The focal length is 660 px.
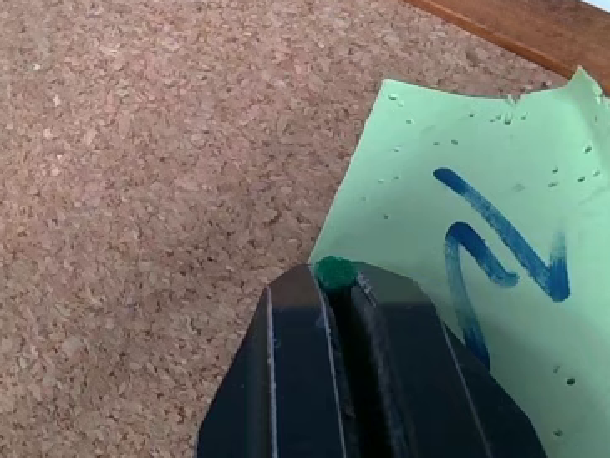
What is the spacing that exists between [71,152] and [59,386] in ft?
0.160

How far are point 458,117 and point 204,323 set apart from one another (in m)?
0.062

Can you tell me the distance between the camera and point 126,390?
10.1 cm

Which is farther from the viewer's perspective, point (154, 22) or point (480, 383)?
point (154, 22)

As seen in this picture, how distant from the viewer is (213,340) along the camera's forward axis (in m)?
0.105

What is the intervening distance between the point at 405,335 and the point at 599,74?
0.082 m

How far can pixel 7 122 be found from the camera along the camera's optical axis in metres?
0.133

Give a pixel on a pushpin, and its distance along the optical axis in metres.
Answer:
[335,271], 0.099 metres

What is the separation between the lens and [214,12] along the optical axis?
149mm

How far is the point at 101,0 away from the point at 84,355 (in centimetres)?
8.9

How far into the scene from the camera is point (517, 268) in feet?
0.360

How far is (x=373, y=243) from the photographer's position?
114 millimetres

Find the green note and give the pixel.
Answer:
[508, 336]

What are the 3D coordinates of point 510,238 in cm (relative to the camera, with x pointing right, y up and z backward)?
(3.4, -0.2, -11.3)

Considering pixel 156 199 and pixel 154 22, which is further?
pixel 154 22

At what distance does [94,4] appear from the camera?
153mm

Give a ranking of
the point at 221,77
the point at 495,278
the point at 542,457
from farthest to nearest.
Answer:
the point at 221,77 > the point at 495,278 > the point at 542,457

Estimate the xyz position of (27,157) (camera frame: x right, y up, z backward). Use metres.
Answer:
(-0.055, 0.014, -0.128)

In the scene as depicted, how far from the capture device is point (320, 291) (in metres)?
0.089
